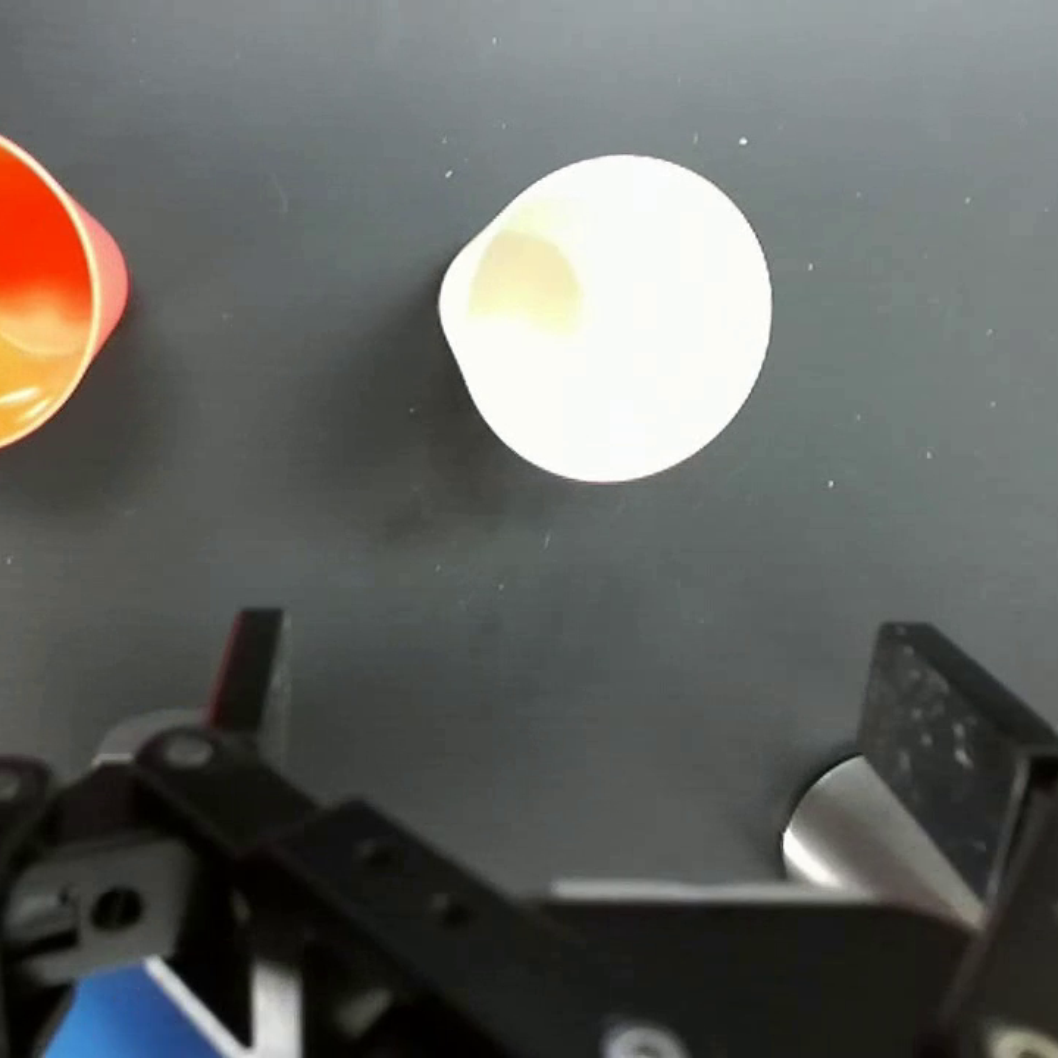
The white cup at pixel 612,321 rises 6 inches from the table.
